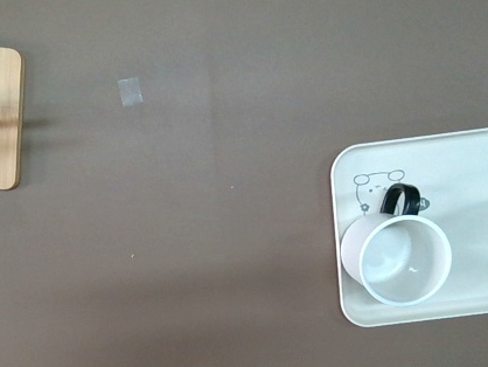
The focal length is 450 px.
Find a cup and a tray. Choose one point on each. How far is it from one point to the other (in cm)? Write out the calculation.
Cup: at (396, 254), depth ≈ 54.3 cm
Tray: at (466, 172), depth ≈ 52.6 cm
Offset across the image ≈ 12.2 cm
Depth offset = 54.3 − 52.6 = 1.7 cm
Straight-line distance = √(offset across the image² + depth offset²) = √(12.2² + 1.7²) = 12.3 cm
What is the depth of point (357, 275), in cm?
49.2
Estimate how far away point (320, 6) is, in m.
0.50
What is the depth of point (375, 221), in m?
0.49
